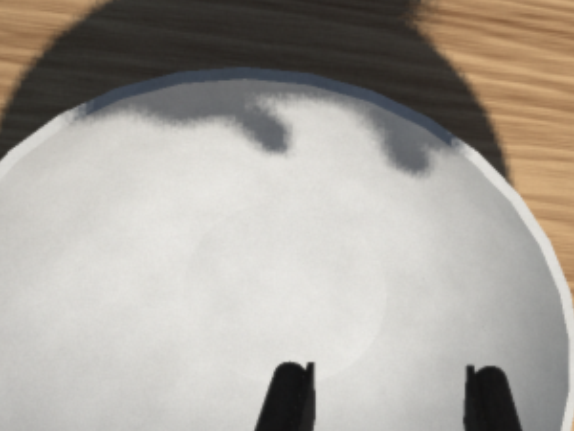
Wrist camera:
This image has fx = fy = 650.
* **camera range to the bowl at [182, 318] (centimeters):** 26.3
* **proximity winner pixel [360, 232] vs pixel [460, 181]:** pixel [460, 181]
* **depth at pixel [444, 181] (centimeters):** 20.1
* **pixel [117, 317] distance from viewpoint (centimeters):** 25.5
